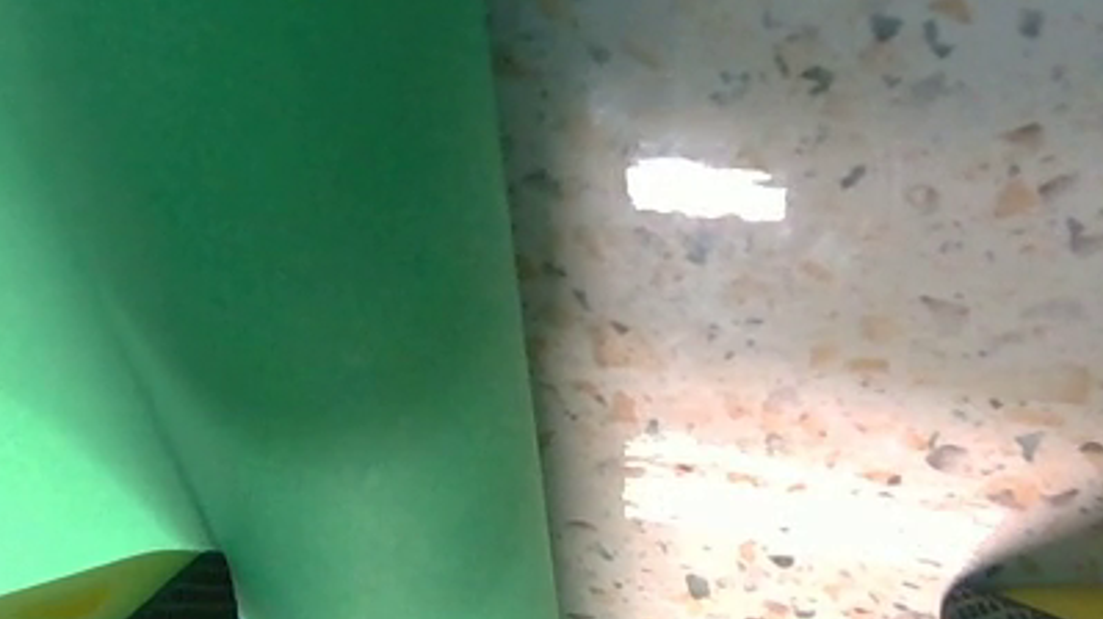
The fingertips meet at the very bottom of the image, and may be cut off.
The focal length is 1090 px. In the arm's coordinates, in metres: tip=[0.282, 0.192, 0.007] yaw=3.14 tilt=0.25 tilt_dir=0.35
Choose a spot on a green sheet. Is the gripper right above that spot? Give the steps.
Green sheet: pixel (114, 247)
Spot straight below the gripper: (626, 568)
Offset right in the picture ≈ -0.040 m
Offset up in the picture ≈ 0.031 m
Picture right, in the arm's axes = (cos(yaw), sin(yaw)) = (cos(3.14), sin(3.14)) = (-1.000, 0.002)
Picture up, in the arm's axes = (-sin(yaw), cos(yaw)) = (-0.002, -1.000)
Move = offset right × picture right + offset up × picture up = -0.040 × (-1.000, 0.002) + 0.031 × (-0.002, -1.000) = (0.040, -0.031) m
Target = tip + move = (0.282, 0.192) + (0.040, -0.031) = (0.322, 0.161) m
Distance to move = √(0.040² + (-0.031)²) = 0.051 m
Lined up (within 0.02 m)? 0.051 ≥ 0.02, so no
